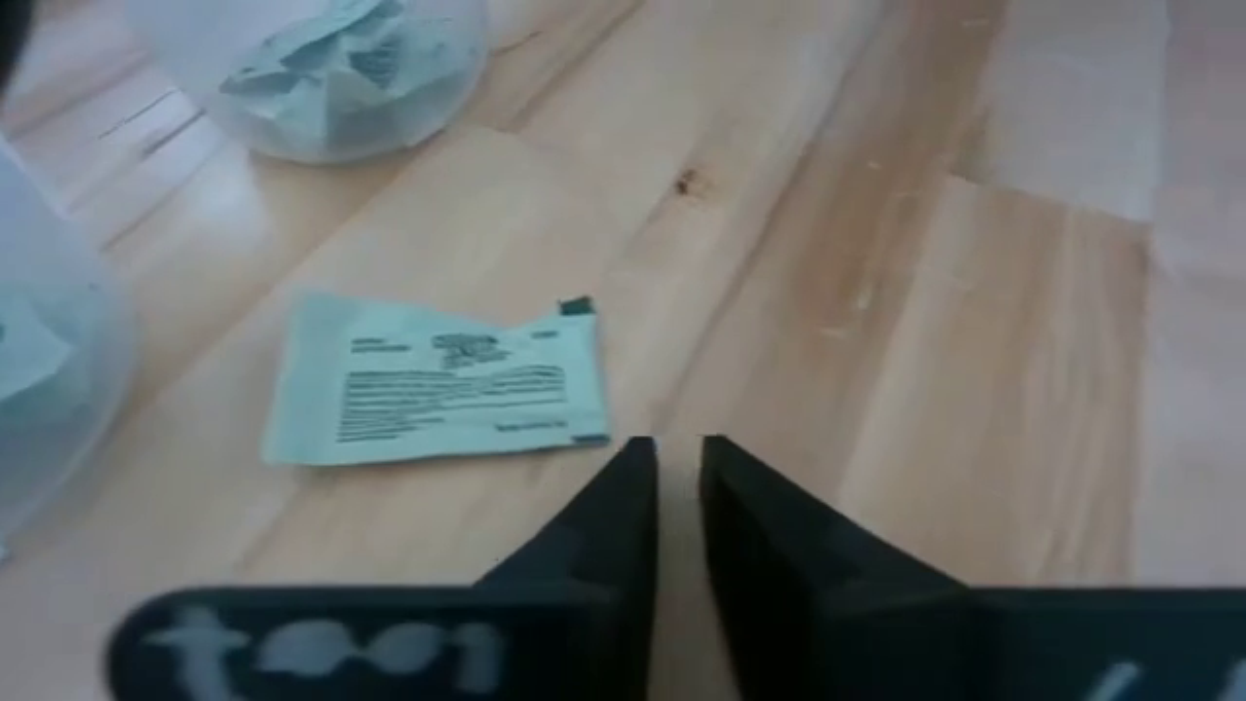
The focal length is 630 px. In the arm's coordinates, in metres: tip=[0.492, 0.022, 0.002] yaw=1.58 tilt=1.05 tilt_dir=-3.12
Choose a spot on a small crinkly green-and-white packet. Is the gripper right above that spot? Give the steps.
Small crinkly green-and-white packet: pixel (413, 382)
Where the gripper would land: (685, 473)
Error right in the picture ≈ -0.052 m
Error up in the picture ≈ 0.019 m
Picture right, in the arm's axes = (cos(yaw), sin(yaw)) = (cos(1.58), sin(1.58)) = (-0.009, 1.000)
Picture up, in the arm's axes = (-sin(yaw), cos(yaw)) = (-1.000, -0.009)
Move = error right × picture right + error up × picture up = -0.052 × (-0.009, 1.000) + 0.019 × (-1.000, -0.009) = (-0.019, -0.052) m
Target = tip + move = (0.492, 0.022) + (-0.019, -0.052) = (0.473, -0.030) m
Distance to move = √((-0.019)² + (-0.052)²) = 0.055 m
Lined up (within 0.02 m)? 0.055 ≥ 0.02, so no
